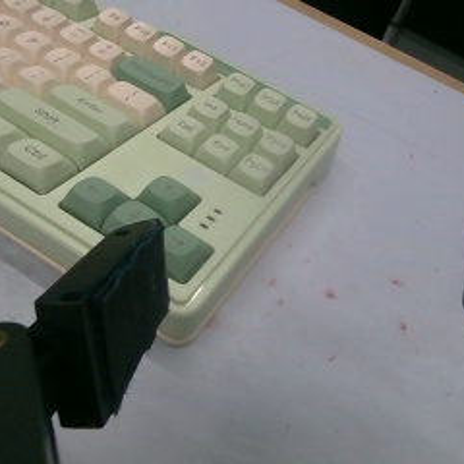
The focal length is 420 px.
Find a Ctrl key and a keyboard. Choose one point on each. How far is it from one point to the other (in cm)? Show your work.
Ctrl key: pixel (31, 161), depth: about 15.8 cm
Keyboard: pixel (68, 118), depth: about 17.9 cm
Gap across the image: about 2.2 cm
Depth gap = 17.9 - 15.8 = 2.1 cm
Total distance = sqrt(gap across the image^2 + depth gap^2) = sqrt(2.2^2 + 2.1^2) = 3.0 cm
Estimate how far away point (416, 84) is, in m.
0.399
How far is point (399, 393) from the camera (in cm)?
17.1
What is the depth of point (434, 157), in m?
0.314
